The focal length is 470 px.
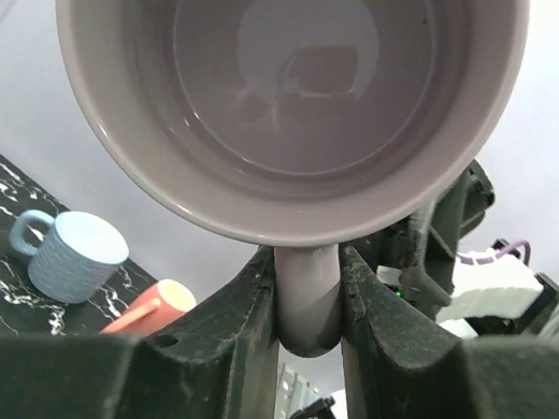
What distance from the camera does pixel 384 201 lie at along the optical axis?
10.6 cm

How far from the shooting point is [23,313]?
1.876ft

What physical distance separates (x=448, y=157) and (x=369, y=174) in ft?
0.097

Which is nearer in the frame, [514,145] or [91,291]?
[91,291]

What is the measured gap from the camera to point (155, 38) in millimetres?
124

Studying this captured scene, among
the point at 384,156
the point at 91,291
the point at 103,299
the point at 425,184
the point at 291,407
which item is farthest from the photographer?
the point at 291,407

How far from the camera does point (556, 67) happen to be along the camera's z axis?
0.671 meters

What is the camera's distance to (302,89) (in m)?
0.138

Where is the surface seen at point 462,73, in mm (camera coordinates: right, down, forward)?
(45, -33, 109)

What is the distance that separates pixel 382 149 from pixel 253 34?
0.167 feet

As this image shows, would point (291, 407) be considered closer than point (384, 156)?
No

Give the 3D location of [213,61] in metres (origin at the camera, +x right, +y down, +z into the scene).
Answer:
(-0.019, -0.043, 0.136)

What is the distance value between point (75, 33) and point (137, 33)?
0.082 ft

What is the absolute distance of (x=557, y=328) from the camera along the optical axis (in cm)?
72.1

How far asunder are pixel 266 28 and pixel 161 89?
0.118 feet

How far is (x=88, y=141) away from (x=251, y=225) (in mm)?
796

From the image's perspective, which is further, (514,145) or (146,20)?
(514,145)

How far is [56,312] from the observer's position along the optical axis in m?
0.609

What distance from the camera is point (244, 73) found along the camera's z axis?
13.9 cm

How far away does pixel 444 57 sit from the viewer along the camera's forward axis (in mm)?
119

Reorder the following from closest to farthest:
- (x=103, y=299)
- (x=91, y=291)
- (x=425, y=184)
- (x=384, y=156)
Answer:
(x=425, y=184) < (x=384, y=156) < (x=91, y=291) < (x=103, y=299)

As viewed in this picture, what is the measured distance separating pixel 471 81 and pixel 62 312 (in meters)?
0.625

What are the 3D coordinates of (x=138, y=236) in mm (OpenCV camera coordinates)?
(-246, 48, 840)
